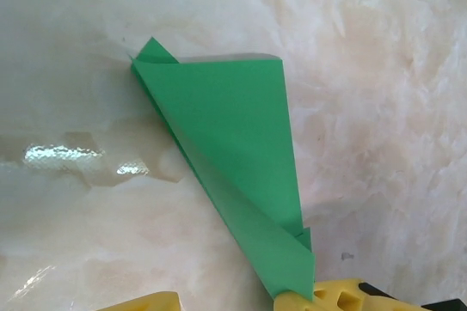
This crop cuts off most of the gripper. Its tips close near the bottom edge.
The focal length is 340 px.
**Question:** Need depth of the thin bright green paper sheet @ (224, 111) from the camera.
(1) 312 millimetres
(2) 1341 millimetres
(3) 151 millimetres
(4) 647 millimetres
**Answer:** 3

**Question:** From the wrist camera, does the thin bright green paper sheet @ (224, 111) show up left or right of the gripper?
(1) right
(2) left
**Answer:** 2

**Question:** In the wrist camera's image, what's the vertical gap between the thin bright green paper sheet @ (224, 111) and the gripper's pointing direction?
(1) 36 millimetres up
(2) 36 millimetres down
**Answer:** 1

